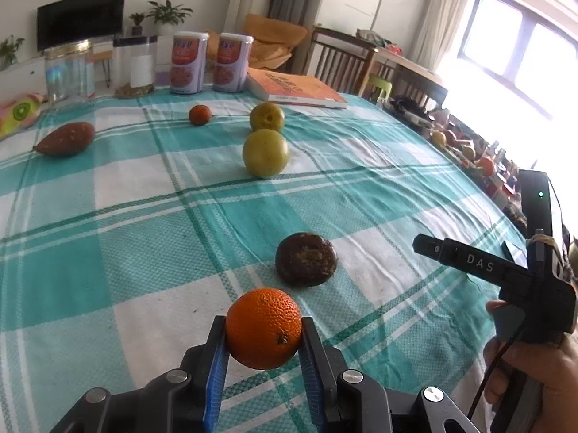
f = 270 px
What would you say the width of the dark brown round fruit at (x=305, y=259) is, in inches?
2 inches

Which of the orange book and the brown oblong fruit at (x=69, y=139) is the camera farther from?
the orange book

what depth is the small reddish fruit at (x=199, y=114) at
Measure in inches.
13 inches

From this vantage point, how far off is the dark brown round fruit at (x=305, y=259), in inches?
8 inches

